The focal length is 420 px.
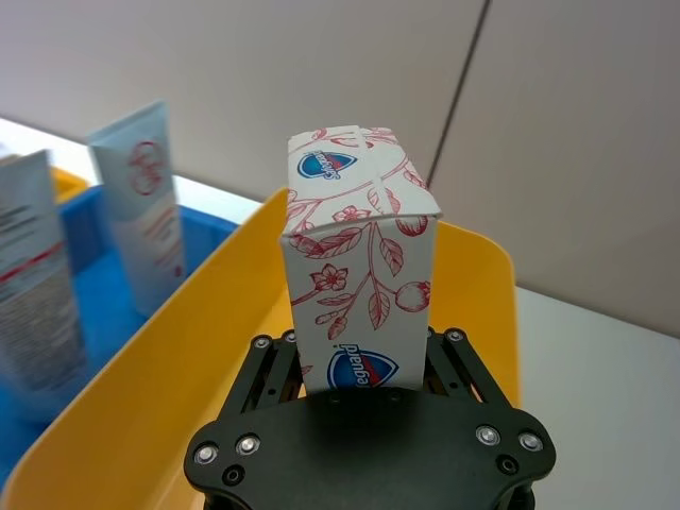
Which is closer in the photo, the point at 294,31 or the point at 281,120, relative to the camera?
the point at 294,31

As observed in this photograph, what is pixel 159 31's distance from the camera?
1.488ft

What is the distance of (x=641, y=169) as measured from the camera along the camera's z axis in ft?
1.267

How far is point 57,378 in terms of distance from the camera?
263mm

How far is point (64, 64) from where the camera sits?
51.4cm

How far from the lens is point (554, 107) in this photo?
38.0 cm

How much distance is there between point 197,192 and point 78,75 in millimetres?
206

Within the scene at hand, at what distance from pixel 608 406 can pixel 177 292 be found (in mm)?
374

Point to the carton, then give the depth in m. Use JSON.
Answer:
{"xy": [356, 256], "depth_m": 0.099}

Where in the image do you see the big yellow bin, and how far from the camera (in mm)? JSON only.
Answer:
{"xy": [192, 352], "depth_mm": 261}

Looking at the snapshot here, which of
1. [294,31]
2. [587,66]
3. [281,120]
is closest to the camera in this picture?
[587,66]

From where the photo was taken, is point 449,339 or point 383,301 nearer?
point 383,301

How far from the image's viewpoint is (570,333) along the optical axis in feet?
1.419

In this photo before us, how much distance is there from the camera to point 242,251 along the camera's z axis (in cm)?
29.7

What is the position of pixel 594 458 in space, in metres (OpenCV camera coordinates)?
(0.200, 0.163, 0.328)

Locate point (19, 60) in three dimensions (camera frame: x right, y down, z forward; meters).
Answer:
(-0.412, -0.247, 0.530)

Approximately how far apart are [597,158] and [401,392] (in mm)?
379

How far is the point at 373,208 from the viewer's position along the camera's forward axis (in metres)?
0.097

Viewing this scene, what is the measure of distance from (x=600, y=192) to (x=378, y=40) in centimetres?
26.3
